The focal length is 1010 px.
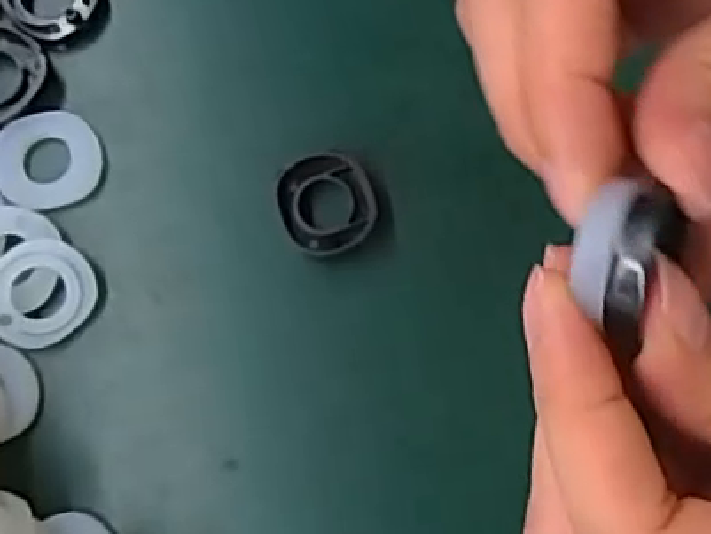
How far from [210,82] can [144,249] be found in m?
0.048

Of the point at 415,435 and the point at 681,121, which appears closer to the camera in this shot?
the point at 681,121

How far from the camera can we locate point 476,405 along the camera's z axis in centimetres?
25.5

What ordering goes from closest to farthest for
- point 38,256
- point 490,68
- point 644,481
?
point 644,481 < point 490,68 < point 38,256

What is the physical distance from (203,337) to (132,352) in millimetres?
18

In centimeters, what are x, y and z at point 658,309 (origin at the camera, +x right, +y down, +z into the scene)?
(4.3, 0.6, 14.2)

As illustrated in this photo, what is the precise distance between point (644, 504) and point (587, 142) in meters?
0.051

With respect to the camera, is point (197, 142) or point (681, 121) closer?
point (681, 121)

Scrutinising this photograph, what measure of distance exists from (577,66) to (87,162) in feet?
0.516

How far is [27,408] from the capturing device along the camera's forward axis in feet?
0.841

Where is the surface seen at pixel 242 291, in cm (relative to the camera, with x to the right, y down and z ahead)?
(-2.9, 0.6, 26.4)

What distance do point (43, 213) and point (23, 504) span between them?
7.2 centimetres

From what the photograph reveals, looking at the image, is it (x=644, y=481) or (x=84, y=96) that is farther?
(x=84, y=96)

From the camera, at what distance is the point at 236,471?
0.254 m

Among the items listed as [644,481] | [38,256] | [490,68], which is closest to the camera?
[644,481]

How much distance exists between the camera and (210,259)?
0.867 feet

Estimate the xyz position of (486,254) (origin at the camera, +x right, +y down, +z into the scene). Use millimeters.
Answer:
(34, -3, 259)

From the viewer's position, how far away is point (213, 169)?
267mm

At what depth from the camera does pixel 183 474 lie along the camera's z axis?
0.835ft

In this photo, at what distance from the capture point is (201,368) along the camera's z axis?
260mm

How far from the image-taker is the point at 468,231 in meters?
0.260

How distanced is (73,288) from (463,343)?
0.099m

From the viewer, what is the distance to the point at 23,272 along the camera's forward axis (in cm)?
25.2
